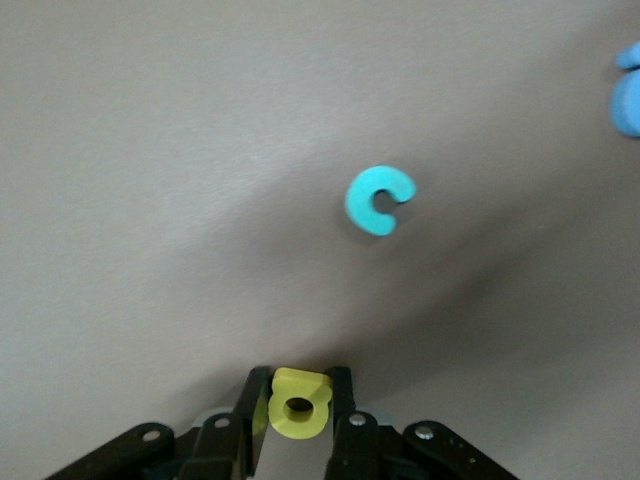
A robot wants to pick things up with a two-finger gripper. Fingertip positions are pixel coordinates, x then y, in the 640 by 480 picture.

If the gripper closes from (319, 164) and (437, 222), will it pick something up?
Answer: Yes

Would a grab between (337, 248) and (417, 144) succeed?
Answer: Yes

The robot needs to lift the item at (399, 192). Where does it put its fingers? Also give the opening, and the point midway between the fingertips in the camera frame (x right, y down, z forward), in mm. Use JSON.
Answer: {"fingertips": [[375, 139], [377, 262]], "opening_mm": 46, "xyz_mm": [20, -16, 147]}

